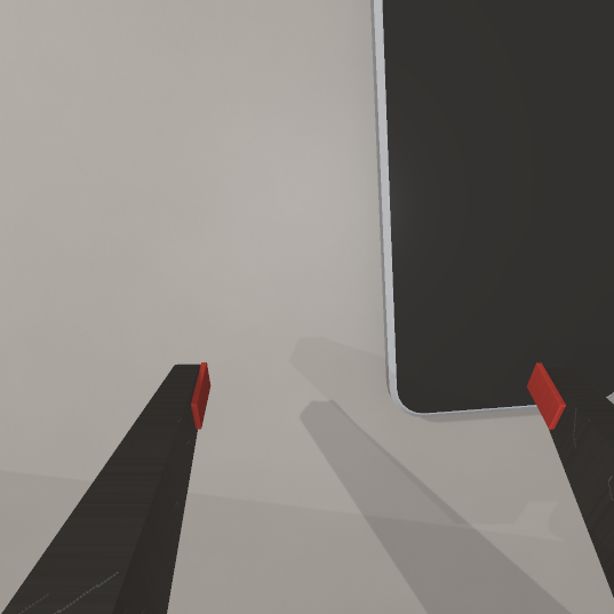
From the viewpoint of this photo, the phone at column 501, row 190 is 133mm away.
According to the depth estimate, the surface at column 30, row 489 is 156mm from the camera.
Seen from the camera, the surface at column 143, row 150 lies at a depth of 137mm.
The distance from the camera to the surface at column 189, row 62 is 133mm.
